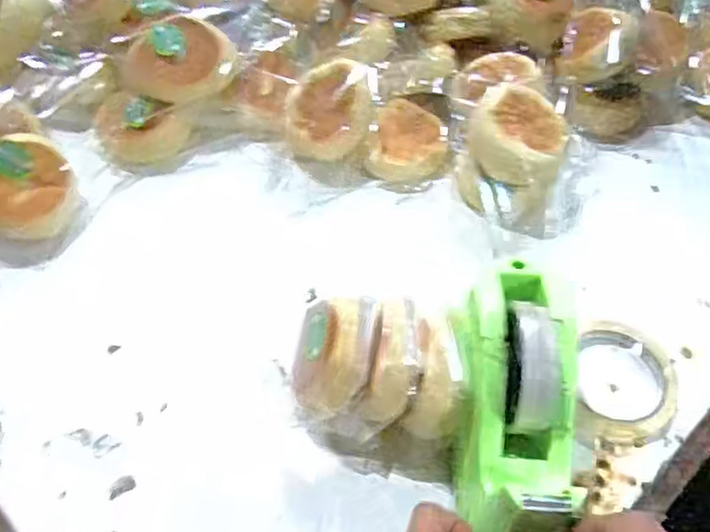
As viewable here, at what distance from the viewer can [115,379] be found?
0.51 meters

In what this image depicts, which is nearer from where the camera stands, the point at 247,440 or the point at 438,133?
the point at 247,440

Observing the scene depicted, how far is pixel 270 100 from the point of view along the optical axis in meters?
0.65

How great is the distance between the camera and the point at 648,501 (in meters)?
0.47

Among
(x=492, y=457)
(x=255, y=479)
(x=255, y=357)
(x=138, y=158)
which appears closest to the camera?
(x=492, y=457)

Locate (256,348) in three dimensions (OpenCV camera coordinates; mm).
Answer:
(-80, 66, 531)

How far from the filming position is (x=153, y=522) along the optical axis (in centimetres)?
45.7

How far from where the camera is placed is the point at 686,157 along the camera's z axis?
664mm

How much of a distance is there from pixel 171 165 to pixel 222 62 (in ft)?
0.37

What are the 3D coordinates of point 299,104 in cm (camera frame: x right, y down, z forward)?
(-5.1, -15.0, 61.0)

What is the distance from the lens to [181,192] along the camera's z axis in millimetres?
605

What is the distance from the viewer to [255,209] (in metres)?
0.60

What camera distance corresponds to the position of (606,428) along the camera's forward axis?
0.51 meters

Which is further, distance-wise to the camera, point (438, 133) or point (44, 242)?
point (438, 133)

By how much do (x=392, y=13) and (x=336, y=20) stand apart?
0.192ft

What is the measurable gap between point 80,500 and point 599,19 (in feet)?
2.07

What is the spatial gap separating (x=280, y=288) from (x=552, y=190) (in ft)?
0.83

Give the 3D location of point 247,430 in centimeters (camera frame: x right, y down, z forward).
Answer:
(-8.1, 12.4, 49.5)

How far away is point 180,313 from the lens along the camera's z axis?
21.32 inches

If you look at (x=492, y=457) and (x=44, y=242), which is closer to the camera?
(x=492, y=457)

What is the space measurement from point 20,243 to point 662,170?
60.9 cm

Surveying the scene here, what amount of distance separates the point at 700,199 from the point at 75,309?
585mm

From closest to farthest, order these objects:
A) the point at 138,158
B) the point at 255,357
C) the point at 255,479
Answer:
the point at 255,479
the point at 255,357
the point at 138,158
